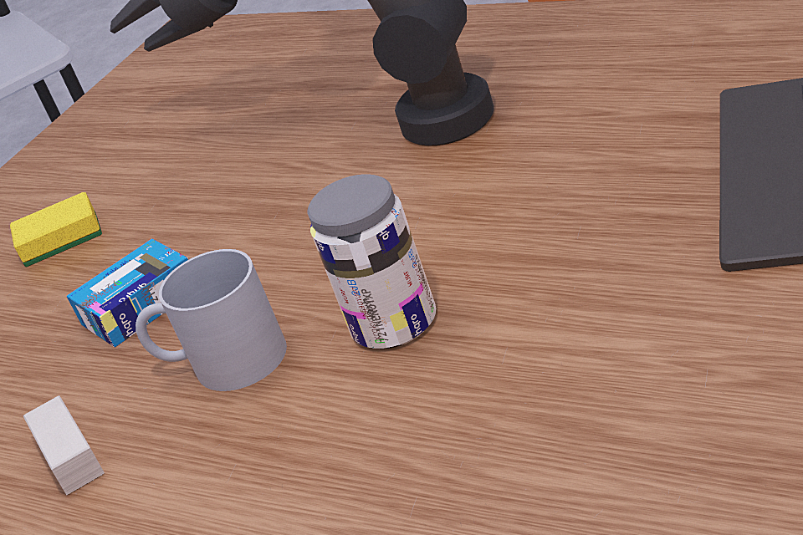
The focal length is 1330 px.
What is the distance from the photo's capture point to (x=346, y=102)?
162.8 centimetres

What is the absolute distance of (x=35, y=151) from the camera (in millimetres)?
1768

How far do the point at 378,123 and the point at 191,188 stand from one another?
0.760ft

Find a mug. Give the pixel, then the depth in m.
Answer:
(220, 328), 1.181 m

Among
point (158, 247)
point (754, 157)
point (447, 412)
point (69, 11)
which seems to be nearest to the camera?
point (447, 412)

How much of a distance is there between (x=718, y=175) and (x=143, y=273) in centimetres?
58.0

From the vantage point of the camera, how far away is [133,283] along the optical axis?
52.89 inches

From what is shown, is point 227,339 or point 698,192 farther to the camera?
point 698,192

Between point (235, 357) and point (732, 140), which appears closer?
point (235, 357)

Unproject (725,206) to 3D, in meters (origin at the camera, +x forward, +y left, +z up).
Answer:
(1.215, -0.296, 0.055)

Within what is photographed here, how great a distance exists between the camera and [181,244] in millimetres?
1461

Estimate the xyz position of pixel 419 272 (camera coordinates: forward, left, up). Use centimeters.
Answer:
(118.6, -1.6, -0.5)

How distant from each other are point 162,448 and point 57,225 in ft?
1.414

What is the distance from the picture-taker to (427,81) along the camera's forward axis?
56.55 inches

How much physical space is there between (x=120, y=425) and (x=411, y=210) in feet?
1.230

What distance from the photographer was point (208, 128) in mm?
1677

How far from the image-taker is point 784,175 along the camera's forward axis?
122.8cm

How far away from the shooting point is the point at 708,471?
3.206 feet

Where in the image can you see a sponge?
(55,229)
